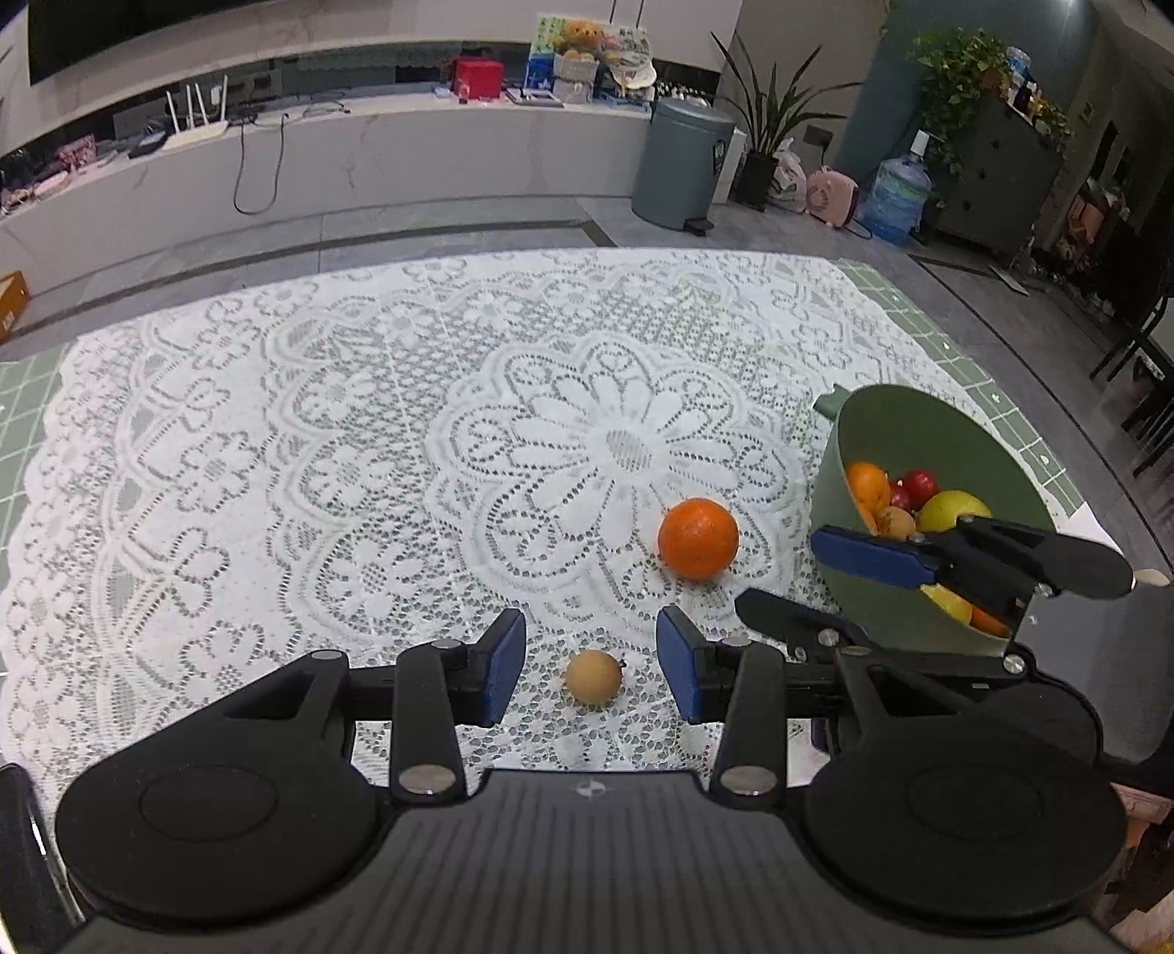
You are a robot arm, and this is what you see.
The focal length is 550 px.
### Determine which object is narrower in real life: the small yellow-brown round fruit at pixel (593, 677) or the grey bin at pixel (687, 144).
the small yellow-brown round fruit

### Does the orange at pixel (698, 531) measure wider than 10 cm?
nope

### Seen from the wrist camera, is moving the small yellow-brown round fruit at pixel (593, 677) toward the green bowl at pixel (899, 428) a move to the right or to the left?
right

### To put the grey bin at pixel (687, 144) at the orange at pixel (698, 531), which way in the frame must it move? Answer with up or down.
down

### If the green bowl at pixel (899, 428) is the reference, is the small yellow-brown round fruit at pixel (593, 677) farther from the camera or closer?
closer

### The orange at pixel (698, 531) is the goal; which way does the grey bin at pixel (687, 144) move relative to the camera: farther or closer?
closer

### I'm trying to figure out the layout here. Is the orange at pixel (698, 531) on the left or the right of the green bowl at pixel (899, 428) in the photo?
left

